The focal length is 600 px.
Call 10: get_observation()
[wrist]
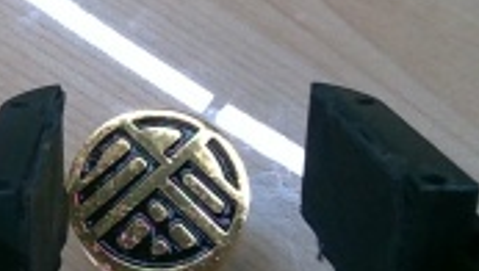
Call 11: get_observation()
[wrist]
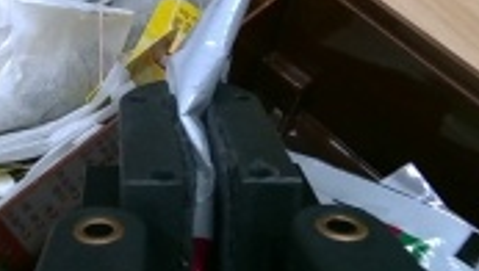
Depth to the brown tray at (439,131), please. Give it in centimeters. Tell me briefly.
Close to 16.6 cm.
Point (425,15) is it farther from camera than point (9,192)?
yes
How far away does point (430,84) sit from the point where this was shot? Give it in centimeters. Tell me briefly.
Point (430,84) sits about 15.8 cm away.
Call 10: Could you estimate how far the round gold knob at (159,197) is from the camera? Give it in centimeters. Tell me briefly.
It's about 10.3 cm away.
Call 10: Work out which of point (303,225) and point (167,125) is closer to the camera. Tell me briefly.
Pretty sure it's point (167,125).
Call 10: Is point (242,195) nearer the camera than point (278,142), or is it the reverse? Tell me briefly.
Point (242,195).
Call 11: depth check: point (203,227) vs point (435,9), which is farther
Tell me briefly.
Point (435,9) is further.
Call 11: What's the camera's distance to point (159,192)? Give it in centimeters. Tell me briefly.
About 7.7 cm from the camera.
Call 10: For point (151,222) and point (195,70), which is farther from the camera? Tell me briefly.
Point (195,70), it's more distant.
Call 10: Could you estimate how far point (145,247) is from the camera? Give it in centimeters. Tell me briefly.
Estimated at 10.3 cm.
